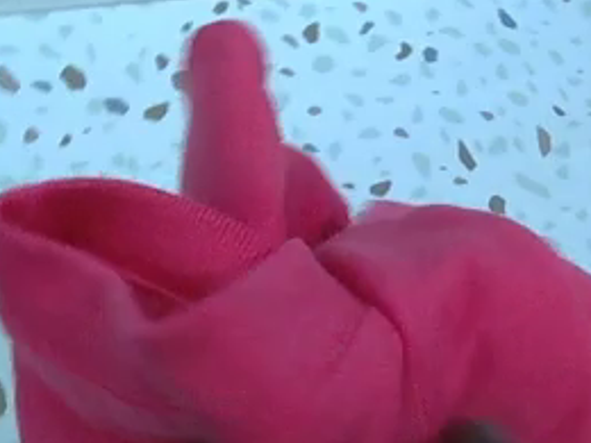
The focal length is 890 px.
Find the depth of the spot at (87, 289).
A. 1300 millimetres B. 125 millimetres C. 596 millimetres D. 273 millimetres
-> B. 125 millimetres
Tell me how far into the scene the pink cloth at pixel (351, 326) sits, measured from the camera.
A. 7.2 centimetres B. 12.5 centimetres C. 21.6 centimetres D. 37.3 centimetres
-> B. 12.5 centimetres
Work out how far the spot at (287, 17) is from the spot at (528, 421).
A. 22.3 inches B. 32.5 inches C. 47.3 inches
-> A. 22.3 inches
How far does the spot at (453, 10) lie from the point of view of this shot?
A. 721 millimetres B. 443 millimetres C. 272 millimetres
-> A. 721 millimetres
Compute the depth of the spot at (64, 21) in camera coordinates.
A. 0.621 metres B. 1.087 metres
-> A. 0.621 metres
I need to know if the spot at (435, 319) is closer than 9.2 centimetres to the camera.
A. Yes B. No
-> B. No
